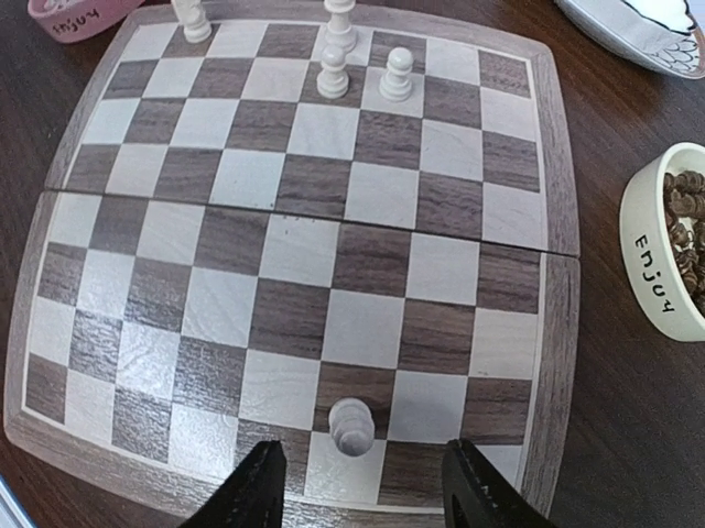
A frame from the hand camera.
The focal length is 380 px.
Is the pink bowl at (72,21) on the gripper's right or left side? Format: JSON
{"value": "left"}
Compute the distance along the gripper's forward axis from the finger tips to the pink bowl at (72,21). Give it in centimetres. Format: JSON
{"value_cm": 17.9}
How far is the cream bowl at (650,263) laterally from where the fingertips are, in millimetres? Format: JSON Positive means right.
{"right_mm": 161}
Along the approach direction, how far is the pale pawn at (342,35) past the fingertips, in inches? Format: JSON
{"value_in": 5.5}
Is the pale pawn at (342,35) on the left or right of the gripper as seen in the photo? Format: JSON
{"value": "left"}
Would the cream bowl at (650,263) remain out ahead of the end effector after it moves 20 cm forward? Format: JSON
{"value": false}
